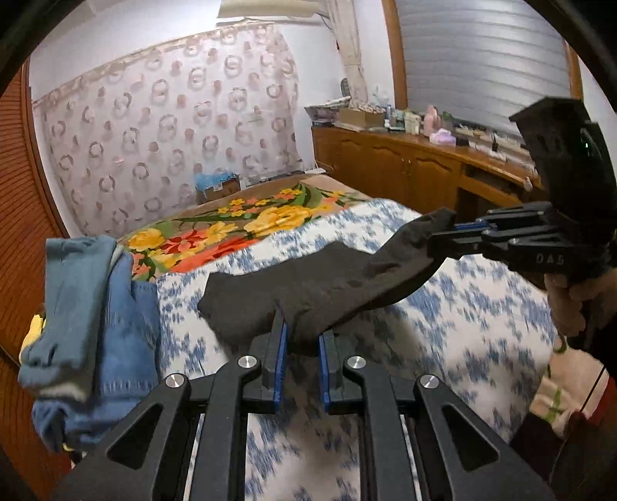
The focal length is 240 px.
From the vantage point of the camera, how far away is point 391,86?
1503 mm

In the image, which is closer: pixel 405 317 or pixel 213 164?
pixel 405 317

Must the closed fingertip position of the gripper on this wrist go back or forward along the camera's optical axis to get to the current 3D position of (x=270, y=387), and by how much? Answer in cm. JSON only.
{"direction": "back", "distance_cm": 6.1}

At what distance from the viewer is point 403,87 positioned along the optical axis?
1.45 meters

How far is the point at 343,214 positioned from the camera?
47.9cm

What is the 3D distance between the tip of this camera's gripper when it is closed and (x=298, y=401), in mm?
124

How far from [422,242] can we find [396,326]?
0.13 metres

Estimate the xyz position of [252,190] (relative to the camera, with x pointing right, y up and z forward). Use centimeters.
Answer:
(-30.5, 41.3, 139.1)

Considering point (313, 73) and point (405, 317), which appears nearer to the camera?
point (405, 317)

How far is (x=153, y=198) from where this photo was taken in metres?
1.67

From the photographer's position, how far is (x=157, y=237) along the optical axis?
3.442 feet

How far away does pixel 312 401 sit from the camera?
19.8 cm

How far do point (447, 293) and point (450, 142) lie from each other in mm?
1356

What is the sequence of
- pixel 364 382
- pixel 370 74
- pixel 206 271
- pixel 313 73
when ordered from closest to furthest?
pixel 364 382
pixel 206 271
pixel 370 74
pixel 313 73

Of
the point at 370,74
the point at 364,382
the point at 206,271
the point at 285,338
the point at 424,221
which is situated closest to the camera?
the point at 364,382

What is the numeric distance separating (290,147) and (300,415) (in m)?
2.20

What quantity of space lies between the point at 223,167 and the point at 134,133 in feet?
2.81

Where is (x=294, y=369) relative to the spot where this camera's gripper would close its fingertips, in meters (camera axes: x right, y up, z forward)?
(-0.008, -0.080, 0.098)

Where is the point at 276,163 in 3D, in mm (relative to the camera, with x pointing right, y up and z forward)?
(-240, 875, 2052)

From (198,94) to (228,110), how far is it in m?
0.30

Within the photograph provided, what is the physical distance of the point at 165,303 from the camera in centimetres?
32.8

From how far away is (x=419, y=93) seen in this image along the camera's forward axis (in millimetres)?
1378

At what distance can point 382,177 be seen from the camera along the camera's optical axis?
5.264 ft

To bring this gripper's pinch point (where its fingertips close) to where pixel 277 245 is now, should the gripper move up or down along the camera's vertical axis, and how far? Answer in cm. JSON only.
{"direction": "up", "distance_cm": 5.8}

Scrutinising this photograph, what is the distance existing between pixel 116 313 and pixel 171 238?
38.07 inches

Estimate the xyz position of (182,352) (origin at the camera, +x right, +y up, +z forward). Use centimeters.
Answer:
(-15.1, -11.8, 25.7)
